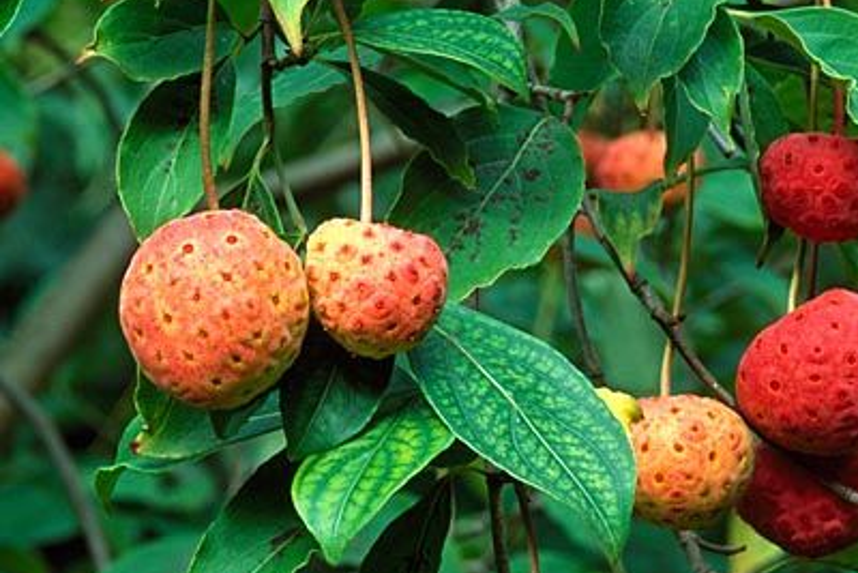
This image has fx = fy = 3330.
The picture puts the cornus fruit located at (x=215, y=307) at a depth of 42.0 cm.
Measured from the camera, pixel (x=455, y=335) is 45.6 cm away.
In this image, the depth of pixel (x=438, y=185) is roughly 48.8 cm.
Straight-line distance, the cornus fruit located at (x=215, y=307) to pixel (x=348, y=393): 3.1 cm.
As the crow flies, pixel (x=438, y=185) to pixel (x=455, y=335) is 3.9 cm.
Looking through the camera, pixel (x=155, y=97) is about 46.9 cm away.
